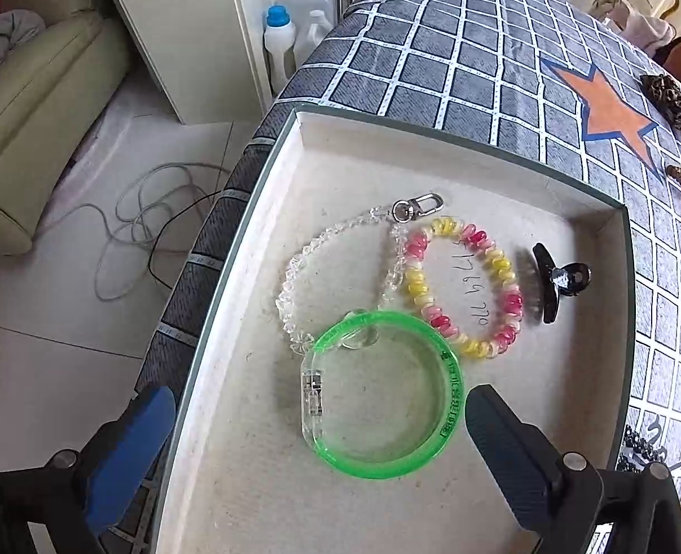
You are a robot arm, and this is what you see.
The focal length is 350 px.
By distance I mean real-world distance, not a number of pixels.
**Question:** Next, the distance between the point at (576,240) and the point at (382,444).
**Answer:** 6.7 inches

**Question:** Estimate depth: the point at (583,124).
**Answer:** 8.8 inches

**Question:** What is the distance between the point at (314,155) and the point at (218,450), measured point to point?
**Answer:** 6.9 inches

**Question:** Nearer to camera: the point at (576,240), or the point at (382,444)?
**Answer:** The point at (382,444)

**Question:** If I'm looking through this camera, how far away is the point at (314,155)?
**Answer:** 8.0 inches

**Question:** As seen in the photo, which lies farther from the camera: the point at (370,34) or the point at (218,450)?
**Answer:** The point at (370,34)

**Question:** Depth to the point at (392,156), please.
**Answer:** 7.7 inches

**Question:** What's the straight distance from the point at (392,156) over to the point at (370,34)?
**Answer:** 5.6 inches

